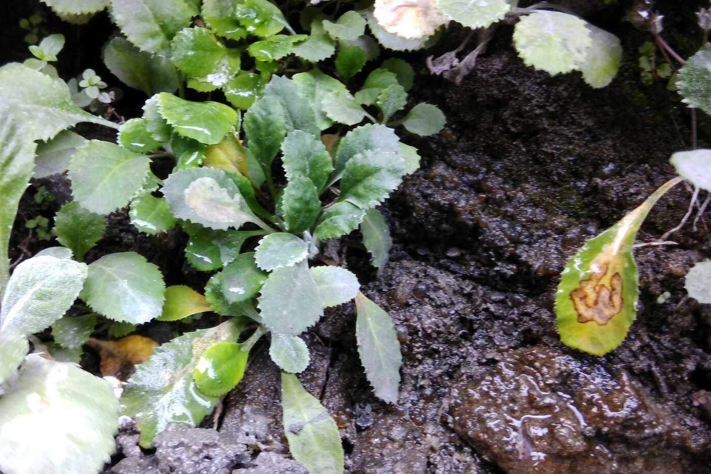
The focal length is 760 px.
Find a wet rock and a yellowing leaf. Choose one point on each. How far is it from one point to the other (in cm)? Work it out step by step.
Wet rock: at (605, 434), depth ≈ 23.7 cm
Yellowing leaf: at (602, 286), depth ≈ 24.2 cm
Difference in the image plane ≈ 4.6 cm
Depth difference = 24.2 − 23.7 = 0.5 cm
Straight-line distance = √(difference in the image plane² + depth difference²) = √(4.6² + 0.5²) = 4.6 cm
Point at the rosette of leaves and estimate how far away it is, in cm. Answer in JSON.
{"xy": [262, 238], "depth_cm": 26.4}
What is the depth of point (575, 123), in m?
0.280
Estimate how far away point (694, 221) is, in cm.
26.3
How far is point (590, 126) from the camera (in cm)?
27.9
